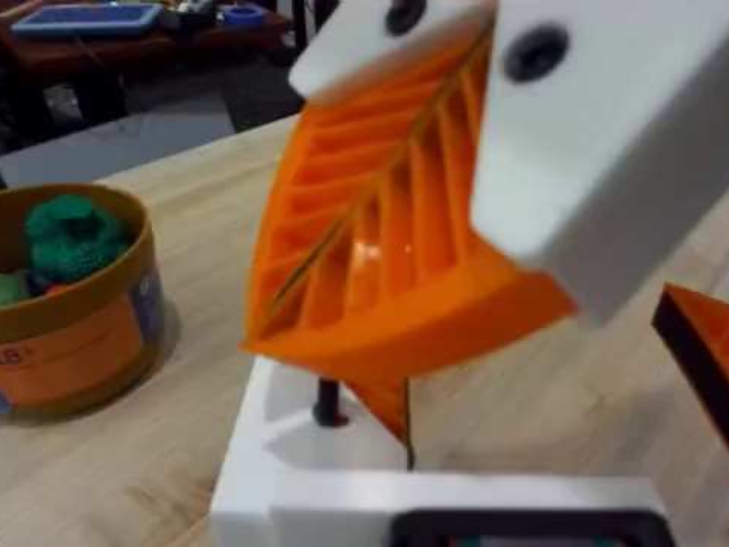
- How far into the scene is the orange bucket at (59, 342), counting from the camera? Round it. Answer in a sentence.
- The orange bucket at (59, 342) lies at roughly 32 cm from the camera.
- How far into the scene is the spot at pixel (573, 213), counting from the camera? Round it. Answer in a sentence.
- The spot at pixel (573, 213) lies at roughly 8 cm from the camera.
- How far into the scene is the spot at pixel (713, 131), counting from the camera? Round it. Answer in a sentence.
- The spot at pixel (713, 131) lies at roughly 9 cm from the camera.
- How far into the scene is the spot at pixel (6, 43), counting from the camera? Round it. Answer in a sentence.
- The spot at pixel (6, 43) lies at roughly 136 cm from the camera.
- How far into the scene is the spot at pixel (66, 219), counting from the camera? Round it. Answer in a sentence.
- The spot at pixel (66, 219) lies at roughly 35 cm from the camera.
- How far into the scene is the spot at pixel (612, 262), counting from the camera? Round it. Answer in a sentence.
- The spot at pixel (612, 262) lies at roughly 9 cm from the camera.
